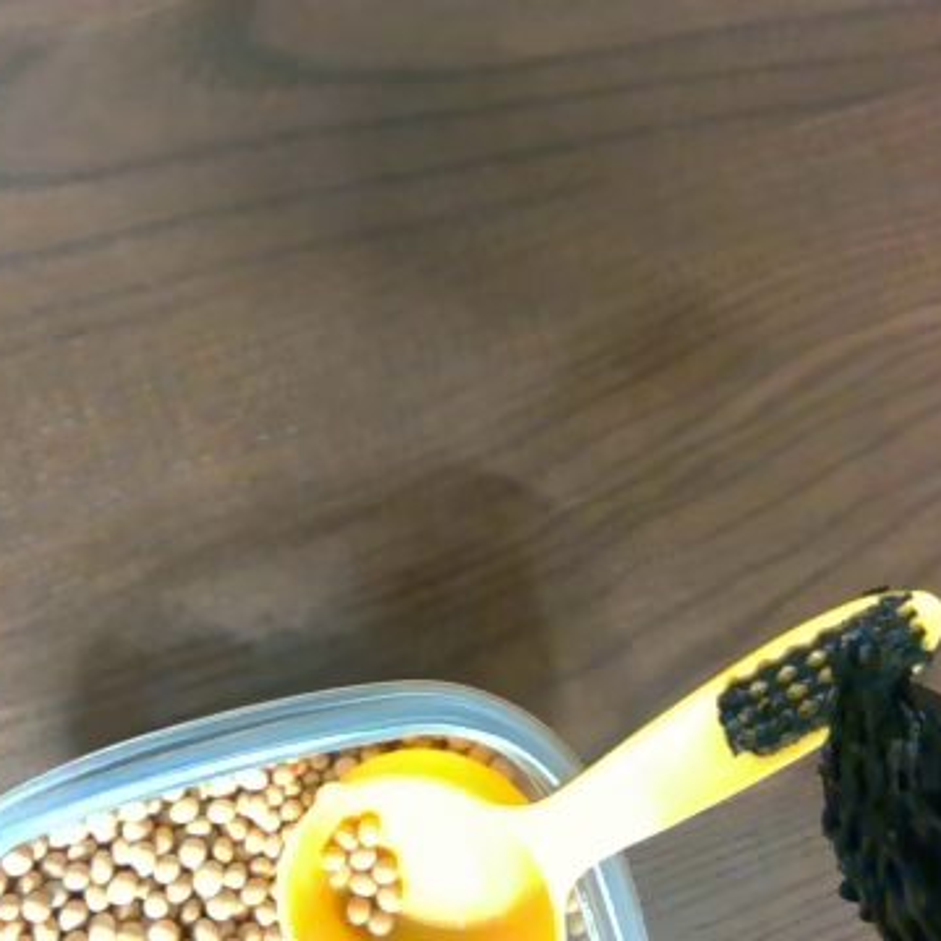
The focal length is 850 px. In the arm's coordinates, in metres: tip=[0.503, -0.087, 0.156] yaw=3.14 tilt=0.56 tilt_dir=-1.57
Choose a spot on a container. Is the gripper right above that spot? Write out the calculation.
Container: at (333, 720)
Going straight down, the gripper lands at: (376, 682)
Offset right in the image ≈ -0.009 m
Offset up in the image ≈ -0.008 m
Image right, in the arm's axes = (cos(yaw), sin(yaw)) = (cos(3.14), sin(3.14)) = (-1.000, 0.002)
Image up, in the arm's axes = (-sin(yaw), cos(yaw)) = (-0.002, -1.000)
Move = offset right * image right + offset up * image up = -0.009 * (-1.000, 0.002) + (-0.008) * (-0.002, -1.000) = (0.009, 0.008) m
New position = tip + move = (0.503, -0.087) + (0.009, 0.008) = (0.512, -0.079) m
Length of the move = sqrt(0.009^2 + 0.008^2) = 0.012 m
Lined up (within 0.02 m)? 0.012 < 0.02, so yes
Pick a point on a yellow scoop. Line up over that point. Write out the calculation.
Yellow scoop: at (495, 850)
Going straight down, the gripper lands at: (376, 682)
Offset right in the image ≈ 0.025 m
Offset up in the image ≈ -0.035 m
Image right, in the arm's axes = (cos(yaw), sin(yaw)) = (cos(3.14), sin(3.14)) = (-1.000, 0.002)
Image up, in the arm's axes = (-sin(yaw), cos(yaw)) = (-0.002, -1.000)
Move = offset right * image right + offset up * image up = 0.025 * (-1.000, 0.002) + (-0.035) * (-0.002, -1.000) = (-0.025, 0.035) m
New position = tip + move = (0.503, -0.087) + (-0.025, 0.035) = (0.478, -0.052) m
Length of the move = sqrt((-0.025)^2 + 0.035^2) = 0.043 m
Lined up before moving (within 0.02 m)? 0.043 >= 0.02, so no
